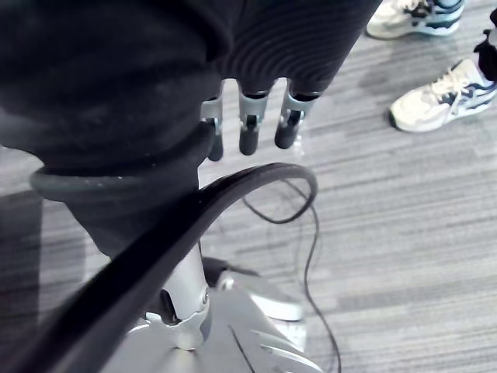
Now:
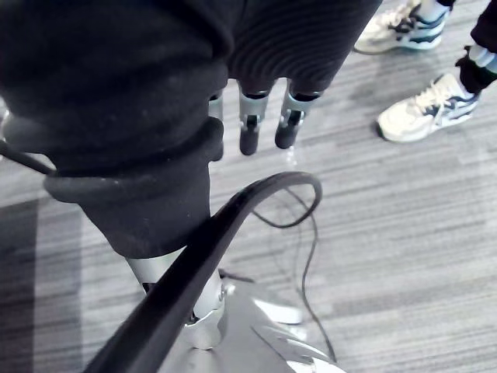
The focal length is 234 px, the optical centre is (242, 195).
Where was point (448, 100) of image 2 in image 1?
[466, 88]
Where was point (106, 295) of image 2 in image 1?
hidden
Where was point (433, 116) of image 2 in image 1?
[450, 104]
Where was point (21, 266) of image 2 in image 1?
[27, 253]
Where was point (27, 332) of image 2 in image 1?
[31, 317]
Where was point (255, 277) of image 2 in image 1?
[259, 270]
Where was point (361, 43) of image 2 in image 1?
[374, 27]
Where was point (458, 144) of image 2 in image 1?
[475, 135]
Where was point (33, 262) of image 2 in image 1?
[38, 249]
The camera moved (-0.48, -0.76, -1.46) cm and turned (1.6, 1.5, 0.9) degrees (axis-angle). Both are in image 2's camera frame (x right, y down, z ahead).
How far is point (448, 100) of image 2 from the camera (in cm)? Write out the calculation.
Match in image 1: (466, 88)
Lens distortion: small
Without the rotation = (466, 88) rotated by (-1.6, -1.5, -0.9) degrees = (450, 95)
Parallax in y = 95 - 100 = -5 px, too small to triangulate
Depth ≈ 50.0 cm
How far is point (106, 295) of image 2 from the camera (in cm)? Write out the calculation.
Match in image 1: hidden, so can't triangulate
Depth ≈ 63.6 cm
